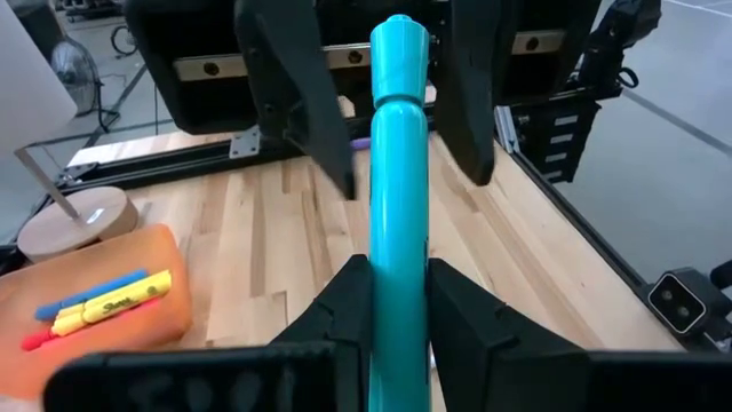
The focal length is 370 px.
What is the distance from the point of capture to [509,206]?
19.68 inches

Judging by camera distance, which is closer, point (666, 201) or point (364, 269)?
point (364, 269)

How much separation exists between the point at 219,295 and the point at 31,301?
20.7 centimetres

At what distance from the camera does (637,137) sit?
2016mm

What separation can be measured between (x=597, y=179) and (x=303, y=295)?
182.8 centimetres

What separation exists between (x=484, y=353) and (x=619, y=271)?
17.02 inches

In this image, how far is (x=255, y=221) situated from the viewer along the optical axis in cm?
52.0

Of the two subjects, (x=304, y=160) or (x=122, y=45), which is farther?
(x=122, y=45)

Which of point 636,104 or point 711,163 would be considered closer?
point 711,163

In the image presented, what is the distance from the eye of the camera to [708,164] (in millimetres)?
1806

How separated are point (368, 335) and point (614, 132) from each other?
247.8cm

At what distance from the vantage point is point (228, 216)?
0.535 m

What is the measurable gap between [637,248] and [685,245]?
0.191 metres

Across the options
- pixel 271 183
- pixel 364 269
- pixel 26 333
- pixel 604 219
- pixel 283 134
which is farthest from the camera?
pixel 604 219

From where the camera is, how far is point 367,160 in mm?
606

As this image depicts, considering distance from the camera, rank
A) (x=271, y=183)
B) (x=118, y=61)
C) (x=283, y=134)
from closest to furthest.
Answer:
(x=283, y=134) < (x=271, y=183) < (x=118, y=61)

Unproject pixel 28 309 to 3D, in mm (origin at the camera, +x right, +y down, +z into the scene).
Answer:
(-379, 111, 407)

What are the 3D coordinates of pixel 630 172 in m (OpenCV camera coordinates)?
(1.293, -0.183, 1.813)

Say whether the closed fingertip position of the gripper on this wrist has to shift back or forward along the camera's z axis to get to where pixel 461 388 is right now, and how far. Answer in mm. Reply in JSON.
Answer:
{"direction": "back", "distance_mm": 37}

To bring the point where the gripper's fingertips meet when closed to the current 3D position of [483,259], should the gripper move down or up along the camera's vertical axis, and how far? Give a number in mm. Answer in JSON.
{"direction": "down", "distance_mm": 40}

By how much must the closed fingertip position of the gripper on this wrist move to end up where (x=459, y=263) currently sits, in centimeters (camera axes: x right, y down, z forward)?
(9.5, 4.5, 32.5)

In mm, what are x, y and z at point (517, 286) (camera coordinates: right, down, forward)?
(162, 84, 403)

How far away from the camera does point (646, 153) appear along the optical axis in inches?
75.14

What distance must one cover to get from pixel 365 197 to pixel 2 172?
3.050 meters

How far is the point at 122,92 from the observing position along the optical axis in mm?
3094

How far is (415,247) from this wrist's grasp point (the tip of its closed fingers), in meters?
0.018

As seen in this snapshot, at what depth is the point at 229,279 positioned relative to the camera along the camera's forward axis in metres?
0.446
